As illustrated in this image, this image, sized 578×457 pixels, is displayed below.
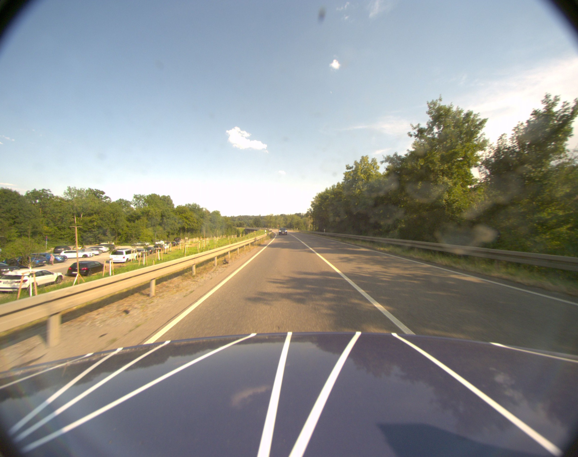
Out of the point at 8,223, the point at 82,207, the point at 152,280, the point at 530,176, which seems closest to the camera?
the point at 152,280

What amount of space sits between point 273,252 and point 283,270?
20.2 feet

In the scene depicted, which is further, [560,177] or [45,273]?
[45,273]

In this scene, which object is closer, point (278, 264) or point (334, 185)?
point (278, 264)

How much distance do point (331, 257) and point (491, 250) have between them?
6.92m

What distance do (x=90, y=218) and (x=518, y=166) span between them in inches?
3454

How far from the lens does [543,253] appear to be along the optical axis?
8.47 m

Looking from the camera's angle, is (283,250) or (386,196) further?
(386,196)

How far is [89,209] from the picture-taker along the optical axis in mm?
64363

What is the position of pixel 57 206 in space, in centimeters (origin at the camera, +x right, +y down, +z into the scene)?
(-6280, -664, 5484)

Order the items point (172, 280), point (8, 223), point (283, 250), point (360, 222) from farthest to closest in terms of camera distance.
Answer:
point (8, 223) > point (360, 222) > point (283, 250) > point (172, 280)

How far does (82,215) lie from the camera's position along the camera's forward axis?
64.0 metres

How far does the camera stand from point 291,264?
9413mm

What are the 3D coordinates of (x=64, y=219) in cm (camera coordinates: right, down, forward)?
(-6671, -337, 5996)

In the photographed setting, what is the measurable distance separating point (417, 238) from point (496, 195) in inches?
215

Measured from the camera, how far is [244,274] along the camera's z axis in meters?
7.69

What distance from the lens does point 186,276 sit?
764 centimetres

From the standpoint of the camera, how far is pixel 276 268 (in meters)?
8.61

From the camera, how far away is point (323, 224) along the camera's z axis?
50.6 m

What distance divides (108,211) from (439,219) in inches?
3180

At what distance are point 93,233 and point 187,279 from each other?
78131 mm

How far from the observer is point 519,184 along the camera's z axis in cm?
829

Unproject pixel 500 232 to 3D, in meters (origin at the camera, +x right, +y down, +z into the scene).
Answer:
(9.14, 0.08, 8.80)
